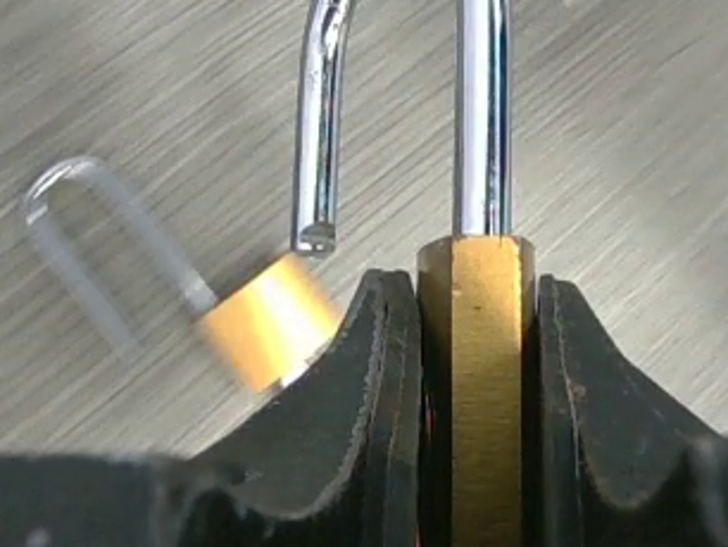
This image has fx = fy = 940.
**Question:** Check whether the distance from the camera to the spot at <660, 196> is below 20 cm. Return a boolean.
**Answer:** False

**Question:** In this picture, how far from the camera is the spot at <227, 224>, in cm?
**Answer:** About 26.7 cm

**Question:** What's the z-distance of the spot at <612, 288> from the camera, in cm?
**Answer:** About 30.1 cm

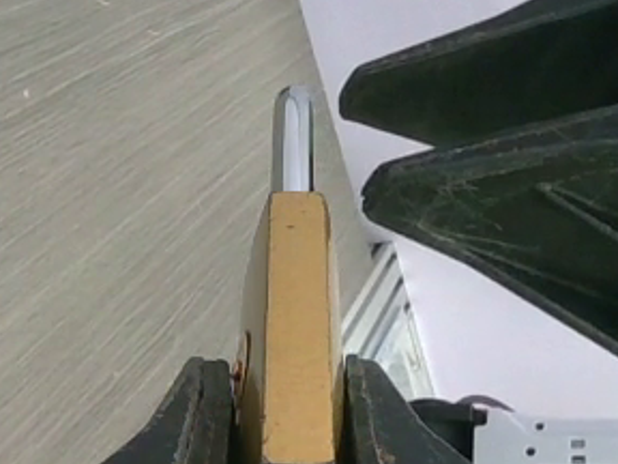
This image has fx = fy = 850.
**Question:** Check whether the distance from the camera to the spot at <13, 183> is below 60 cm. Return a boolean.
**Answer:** True

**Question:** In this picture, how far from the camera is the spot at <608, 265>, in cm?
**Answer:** About 19.2 cm

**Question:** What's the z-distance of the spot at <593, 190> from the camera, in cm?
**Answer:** About 18.1 cm

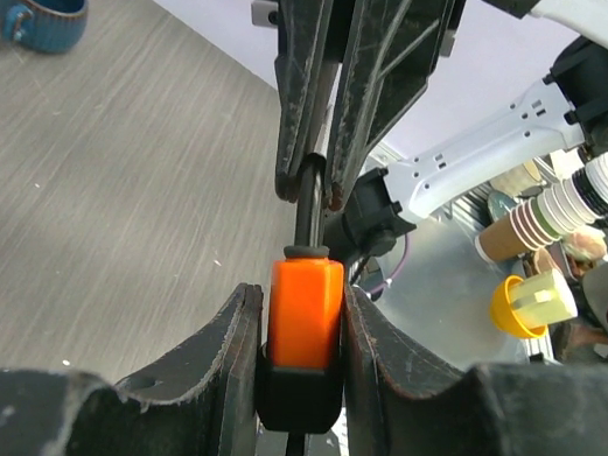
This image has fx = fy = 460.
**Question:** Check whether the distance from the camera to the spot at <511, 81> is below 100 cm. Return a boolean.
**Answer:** True

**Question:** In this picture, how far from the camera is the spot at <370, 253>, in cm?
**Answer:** About 56.7 cm

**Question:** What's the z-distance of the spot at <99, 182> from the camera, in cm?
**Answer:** About 48.0 cm

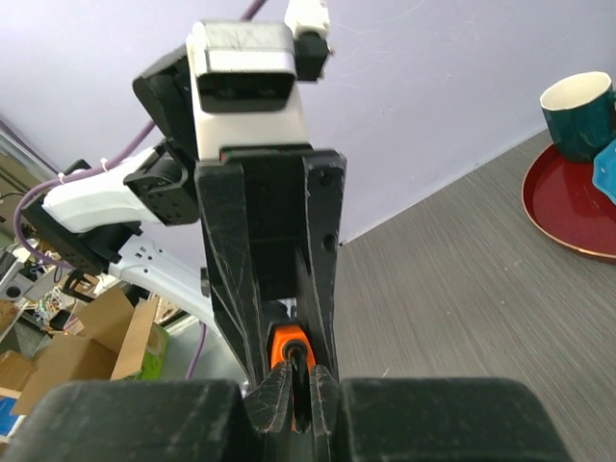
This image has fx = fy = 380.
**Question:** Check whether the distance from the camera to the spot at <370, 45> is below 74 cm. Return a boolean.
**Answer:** True

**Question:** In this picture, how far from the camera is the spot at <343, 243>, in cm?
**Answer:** About 62.8 cm

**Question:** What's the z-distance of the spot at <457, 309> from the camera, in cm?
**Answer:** About 45.7 cm

